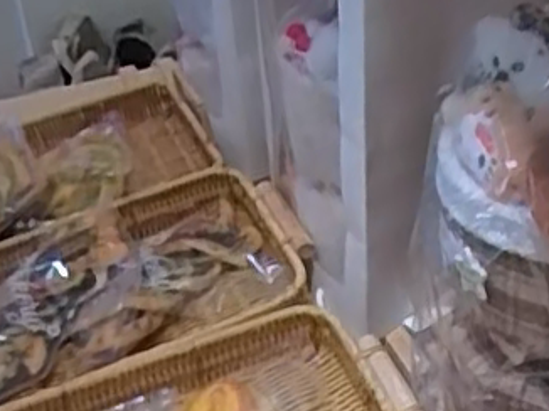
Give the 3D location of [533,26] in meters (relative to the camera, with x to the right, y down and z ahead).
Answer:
(0.149, -0.104, 0.555)

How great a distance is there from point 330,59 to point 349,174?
8.8 centimetres

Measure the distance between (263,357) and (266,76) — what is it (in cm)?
26.9

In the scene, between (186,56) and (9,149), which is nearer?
(9,149)

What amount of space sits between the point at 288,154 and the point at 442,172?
0.35m

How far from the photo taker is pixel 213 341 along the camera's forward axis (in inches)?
28.28

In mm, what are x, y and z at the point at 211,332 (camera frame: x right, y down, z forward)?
(-47, 95, 718)

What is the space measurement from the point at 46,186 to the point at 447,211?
47.9 centimetres

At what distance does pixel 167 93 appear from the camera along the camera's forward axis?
3.483 feet

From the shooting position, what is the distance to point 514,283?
0.54 metres

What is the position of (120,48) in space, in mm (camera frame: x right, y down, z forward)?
(-263, -269, 1682)

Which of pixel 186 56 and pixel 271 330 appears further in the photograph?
pixel 186 56

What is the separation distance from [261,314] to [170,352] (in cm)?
7.4

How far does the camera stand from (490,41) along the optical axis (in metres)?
0.57

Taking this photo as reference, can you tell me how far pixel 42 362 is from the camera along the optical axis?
757 millimetres

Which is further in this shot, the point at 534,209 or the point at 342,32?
the point at 342,32

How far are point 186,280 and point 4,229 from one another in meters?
0.18

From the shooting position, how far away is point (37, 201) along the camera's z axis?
0.91 m

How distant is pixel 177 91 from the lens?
3.389 ft

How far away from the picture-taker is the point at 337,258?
76.6 cm

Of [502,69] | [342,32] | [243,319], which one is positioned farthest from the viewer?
[243,319]

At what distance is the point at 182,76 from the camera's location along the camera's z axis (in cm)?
102.0

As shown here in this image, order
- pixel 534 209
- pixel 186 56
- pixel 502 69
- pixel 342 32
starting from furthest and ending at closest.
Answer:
pixel 186 56 > pixel 342 32 > pixel 502 69 > pixel 534 209
